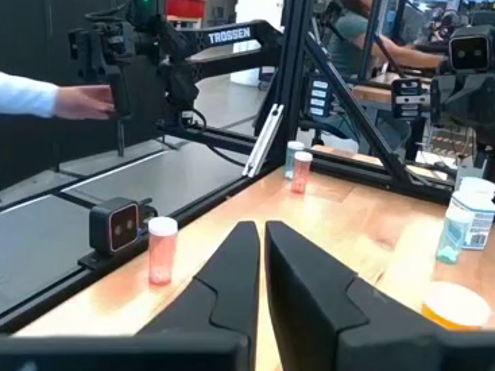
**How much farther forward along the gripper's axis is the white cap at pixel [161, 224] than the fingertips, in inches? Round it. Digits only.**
10

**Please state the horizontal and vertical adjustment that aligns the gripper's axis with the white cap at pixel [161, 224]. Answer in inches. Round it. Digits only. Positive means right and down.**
(-3, 5)

